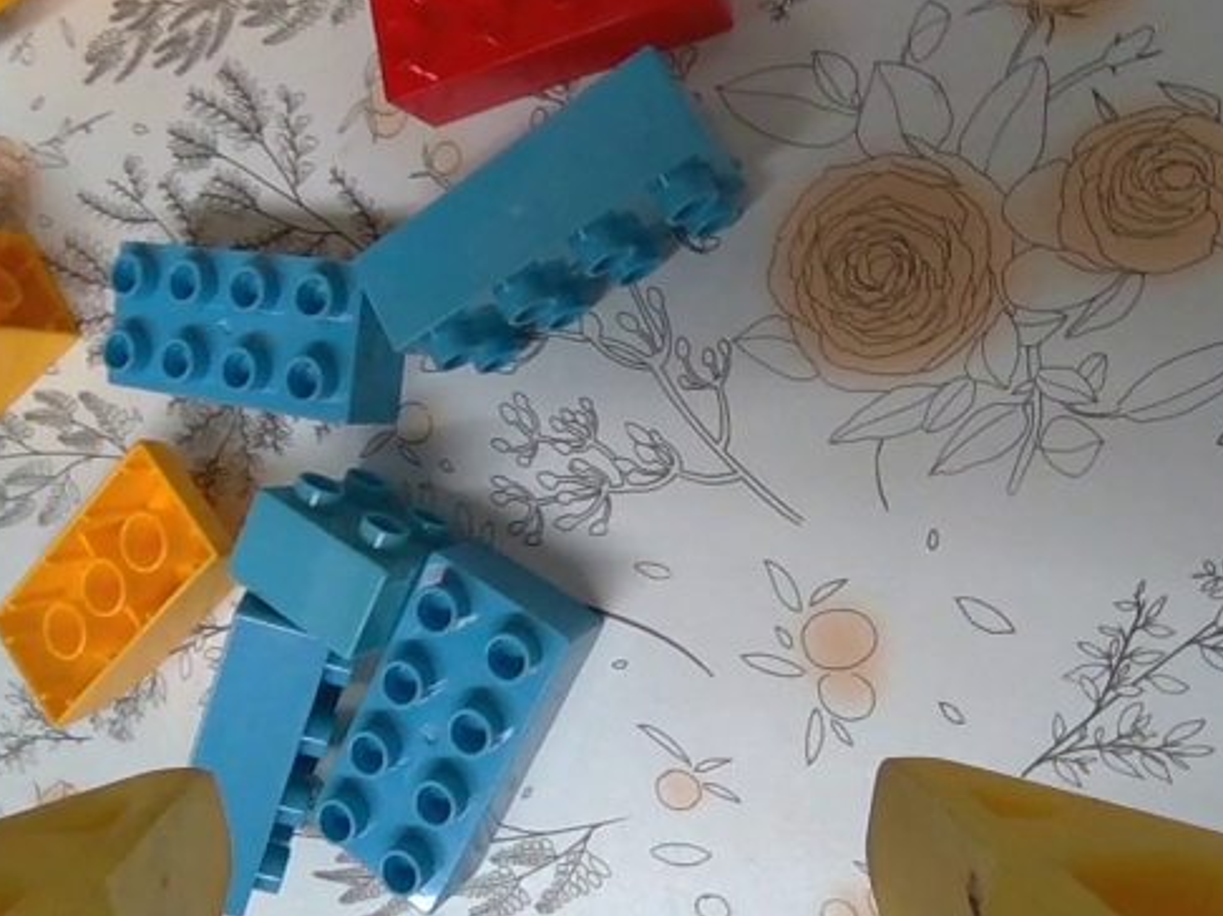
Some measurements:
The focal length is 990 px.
Q1. If a line-scan sensor read this frame column by column starting from the right edge, which would it capture first, the orange lego at pixel 134,572 or the blue lego at pixel 587,202?
A1. the blue lego

Q2. From the camera's angle, does the blue lego at pixel 587,202 head right if it's pushed away from the orange lego at pixel 134,572?
A2. yes

Q3. If a horizontal line sweeps up the photo from its bottom edge, which would it touch first, the blue lego at pixel 587,202 or the orange lego at pixel 134,572?
A3. the orange lego

Q4. If the photo were rotated 90 degrees clockwise, which would be further left: the blue lego at pixel 587,202 or the orange lego at pixel 134,572?
A4. the orange lego

